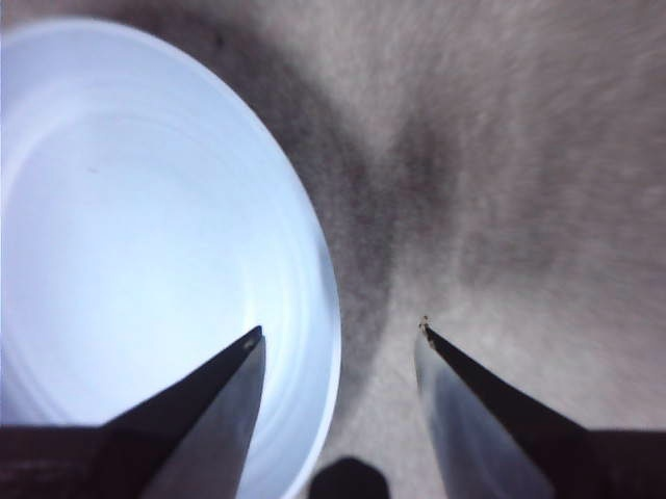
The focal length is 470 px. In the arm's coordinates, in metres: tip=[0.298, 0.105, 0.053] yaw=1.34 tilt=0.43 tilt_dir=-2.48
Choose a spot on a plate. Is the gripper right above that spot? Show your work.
Plate: at (162, 234)
Spot straight below the gripper: (389, 317)
Gap right in the image: about -0.091 m
Gap up in the image: about 0.027 m
Image right, in the arm's axes = (cos(yaw), sin(yaw)) = (cos(1.34), sin(1.34)) = (0.229, 0.973)
Image up, in the arm's axes = (-sin(yaw), cos(yaw)) = (-0.973, 0.229)
Move = gap right * image right + gap up * image up = -0.091 * (0.229, 0.973) + 0.027 * (-0.973, 0.229) = (-0.047, -0.082) m
New position = tip + move = (0.298, 0.105) + (-0.047, -0.082) = (0.251, 0.023) m
Distance to move = sqrt((-0.047)^2 + (-0.082)^2) = 0.095 m
Lined up (within 0.02 m)? 0.095 >= 0.02, so no
